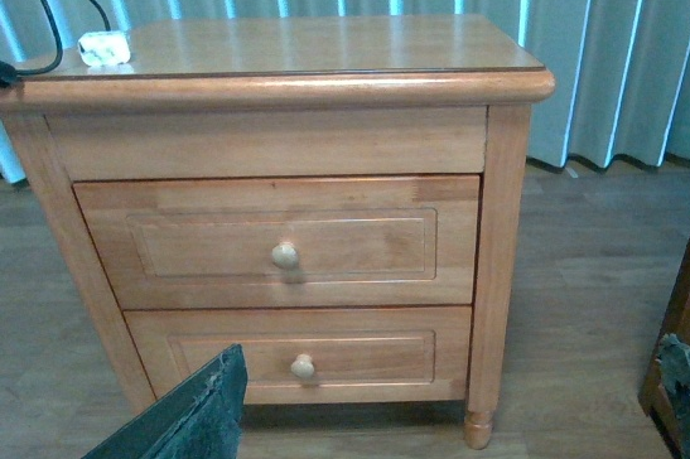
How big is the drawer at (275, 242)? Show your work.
Physical span ≈ 37.2 cm
Edges: (96, 246), (474, 239)
Span in pixels = √((474 - 96)² + (246 - 239)²) = 378 px
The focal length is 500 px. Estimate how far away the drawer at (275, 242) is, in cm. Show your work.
Depth = focal length × physical span / span in pixels = 500 × 37.2 / 378 = 49.2 cm
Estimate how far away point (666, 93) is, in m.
1.434
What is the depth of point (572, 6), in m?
1.306
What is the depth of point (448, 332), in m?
0.556
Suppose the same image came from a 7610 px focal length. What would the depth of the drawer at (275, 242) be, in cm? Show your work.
Depth = focal length × physical span / span in pixels = 7610 × 37.2 / 378 = 748.9 cm
